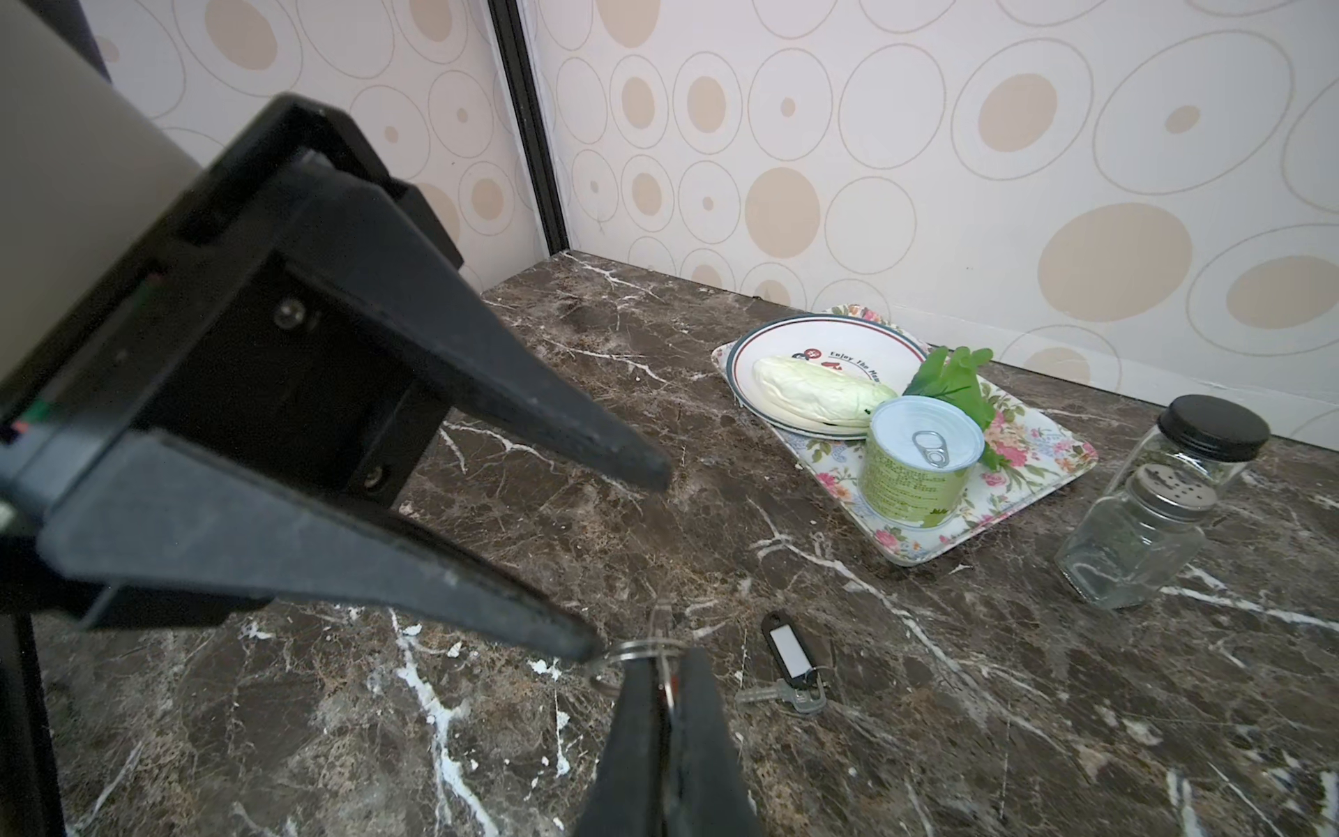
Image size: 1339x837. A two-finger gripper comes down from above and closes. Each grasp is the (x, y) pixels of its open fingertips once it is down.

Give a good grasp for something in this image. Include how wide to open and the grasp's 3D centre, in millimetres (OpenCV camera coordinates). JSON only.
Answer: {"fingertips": [[865, 431], [964, 504]], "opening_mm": 88, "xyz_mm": [185, 36, 357]}

